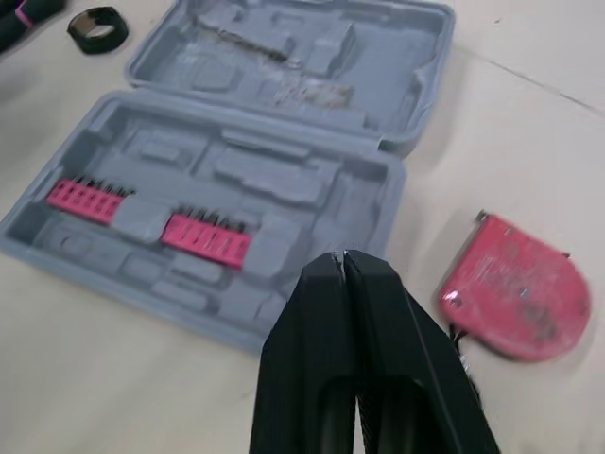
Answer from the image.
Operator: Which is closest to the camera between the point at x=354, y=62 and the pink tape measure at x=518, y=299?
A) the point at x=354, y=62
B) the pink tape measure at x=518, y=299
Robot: B
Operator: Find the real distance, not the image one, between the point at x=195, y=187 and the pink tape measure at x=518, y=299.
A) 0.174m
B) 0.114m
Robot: A
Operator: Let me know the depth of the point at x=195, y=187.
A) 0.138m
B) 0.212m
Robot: B
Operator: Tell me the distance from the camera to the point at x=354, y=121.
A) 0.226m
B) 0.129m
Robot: A
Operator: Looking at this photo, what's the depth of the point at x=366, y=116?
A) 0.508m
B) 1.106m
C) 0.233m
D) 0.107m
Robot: C
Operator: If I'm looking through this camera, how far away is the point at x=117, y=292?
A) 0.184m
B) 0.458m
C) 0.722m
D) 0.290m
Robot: A
